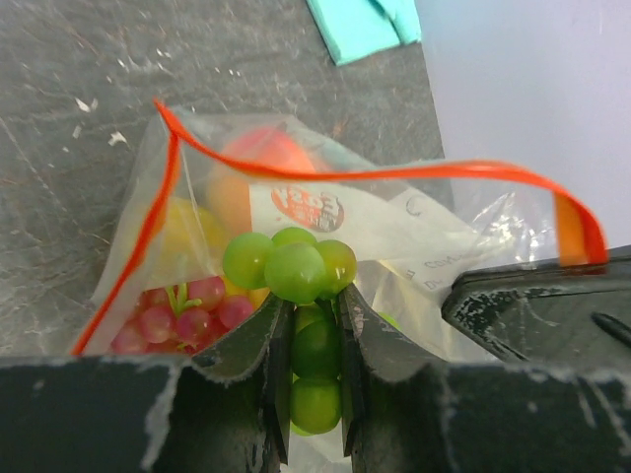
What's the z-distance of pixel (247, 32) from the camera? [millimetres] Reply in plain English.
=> As far as I can tell, pixel (247, 32) is 336 millimeters from the camera.
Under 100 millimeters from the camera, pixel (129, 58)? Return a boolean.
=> false
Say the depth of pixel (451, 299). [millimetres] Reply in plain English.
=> Pixel (451, 299) lies at roughly 106 millimeters from the camera.
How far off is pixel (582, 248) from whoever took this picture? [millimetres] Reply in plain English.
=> The camera is separated from pixel (582, 248) by 99 millimeters.
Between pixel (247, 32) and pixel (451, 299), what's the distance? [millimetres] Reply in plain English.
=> Straight-line distance, pixel (247, 32) to pixel (451, 299): 319 millimeters.
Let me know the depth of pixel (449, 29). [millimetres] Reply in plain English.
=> The distance between the camera and pixel (449, 29) comes out to 613 millimeters.
